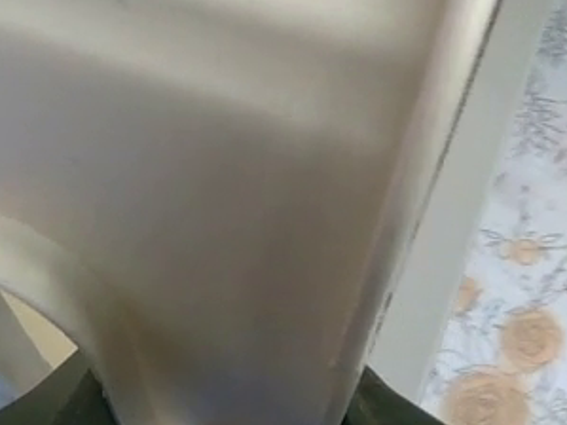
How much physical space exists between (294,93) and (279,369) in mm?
44

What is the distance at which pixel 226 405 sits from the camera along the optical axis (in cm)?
11.5

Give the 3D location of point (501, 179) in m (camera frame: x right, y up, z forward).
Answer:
(0.109, 0.016, 0.378)

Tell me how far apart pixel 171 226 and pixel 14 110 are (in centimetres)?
2.5

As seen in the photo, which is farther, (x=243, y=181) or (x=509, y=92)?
(x=509, y=92)

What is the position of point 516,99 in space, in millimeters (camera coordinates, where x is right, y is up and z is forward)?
(113, 55, 369)

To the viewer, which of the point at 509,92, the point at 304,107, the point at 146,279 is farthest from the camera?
the point at 509,92

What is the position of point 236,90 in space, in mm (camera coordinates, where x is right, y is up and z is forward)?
(-5, 13, 80)

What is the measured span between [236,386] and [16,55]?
57mm

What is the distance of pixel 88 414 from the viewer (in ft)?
0.312

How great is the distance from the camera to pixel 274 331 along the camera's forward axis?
0.100 metres

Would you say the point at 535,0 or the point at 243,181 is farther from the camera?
the point at 535,0

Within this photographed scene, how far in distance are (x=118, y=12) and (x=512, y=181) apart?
1.069 ft

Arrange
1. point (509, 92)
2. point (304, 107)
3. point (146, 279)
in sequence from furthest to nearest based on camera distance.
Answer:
1. point (509, 92)
2. point (146, 279)
3. point (304, 107)

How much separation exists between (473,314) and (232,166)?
30.0 centimetres

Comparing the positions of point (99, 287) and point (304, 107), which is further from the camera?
point (99, 287)

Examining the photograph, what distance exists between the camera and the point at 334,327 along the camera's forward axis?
9.5 cm

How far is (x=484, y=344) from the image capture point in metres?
0.359

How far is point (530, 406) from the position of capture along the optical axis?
0.351 metres

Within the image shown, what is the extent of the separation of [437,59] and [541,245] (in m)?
0.319

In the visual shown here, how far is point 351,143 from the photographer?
0.079 meters

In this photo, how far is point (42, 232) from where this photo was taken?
0.105m

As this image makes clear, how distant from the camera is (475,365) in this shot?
1.172 feet
